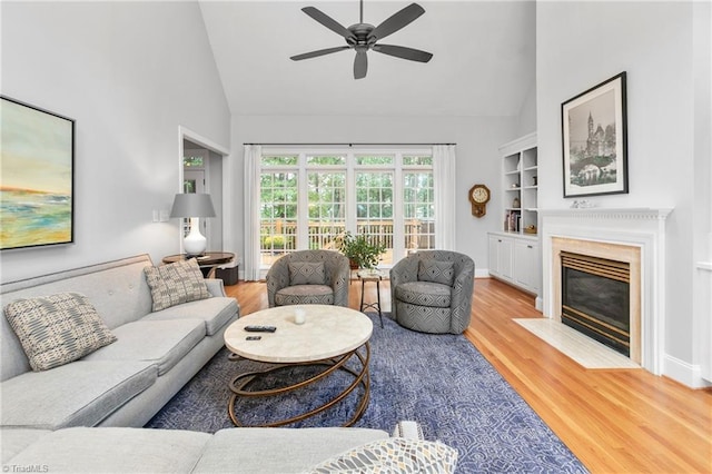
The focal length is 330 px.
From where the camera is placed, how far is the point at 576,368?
2.63m

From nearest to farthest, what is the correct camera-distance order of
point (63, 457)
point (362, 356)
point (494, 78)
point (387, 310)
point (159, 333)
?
point (63, 457) < point (159, 333) < point (362, 356) < point (387, 310) < point (494, 78)

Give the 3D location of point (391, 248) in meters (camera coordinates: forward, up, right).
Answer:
(6.39, -0.22, 0.67)

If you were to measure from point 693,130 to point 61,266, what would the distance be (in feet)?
15.1

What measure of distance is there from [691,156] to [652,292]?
1024mm

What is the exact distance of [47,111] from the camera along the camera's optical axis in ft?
7.47

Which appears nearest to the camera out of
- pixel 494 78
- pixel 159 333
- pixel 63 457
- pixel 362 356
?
pixel 63 457

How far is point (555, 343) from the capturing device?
10.3ft

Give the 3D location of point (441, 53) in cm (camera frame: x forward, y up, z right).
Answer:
(521, 286, 133)

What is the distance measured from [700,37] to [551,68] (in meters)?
1.61

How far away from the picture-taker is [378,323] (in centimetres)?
377

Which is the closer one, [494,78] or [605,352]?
[605,352]

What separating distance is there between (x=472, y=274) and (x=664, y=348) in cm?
152

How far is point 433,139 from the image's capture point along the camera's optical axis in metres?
6.25

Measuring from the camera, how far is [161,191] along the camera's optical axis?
383 centimetres

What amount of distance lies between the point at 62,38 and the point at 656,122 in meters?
4.53

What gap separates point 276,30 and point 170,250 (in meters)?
3.48

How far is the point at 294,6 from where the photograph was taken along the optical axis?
15.1 ft

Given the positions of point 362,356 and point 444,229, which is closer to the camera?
point 362,356

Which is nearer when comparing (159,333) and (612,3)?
(159,333)

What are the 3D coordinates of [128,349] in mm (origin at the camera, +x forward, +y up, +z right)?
(1998, -676, -1362)

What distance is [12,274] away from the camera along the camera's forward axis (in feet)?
6.89

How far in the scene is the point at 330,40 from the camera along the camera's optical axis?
5.00 m
